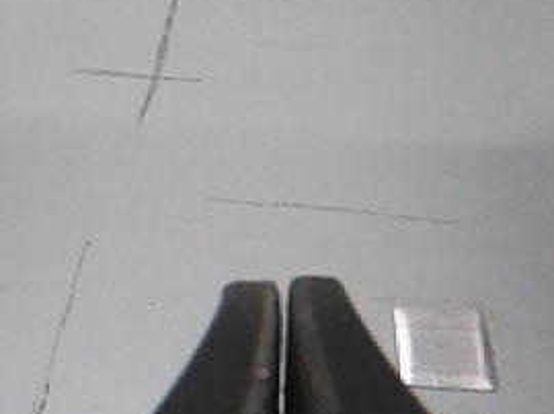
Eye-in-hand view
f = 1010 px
which farther the small metal floor plate seen at [448, 349] vs the spot at pixel [351, 404] = The small metal floor plate seen at [448, 349].
nearer item, the spot at pixel [52, 333] vs the spot at pixel [259, 13] = The spot at pixel [52, 333].
distance from camera to the spot at pixel [189, 277] = 1.32 m.
measured depth of the spot at pixel [380, 222] = 1.43 m.
the spot at pixel [173, 359]-to-spot at pixel [552, 101] depth gap = 0.46 m.
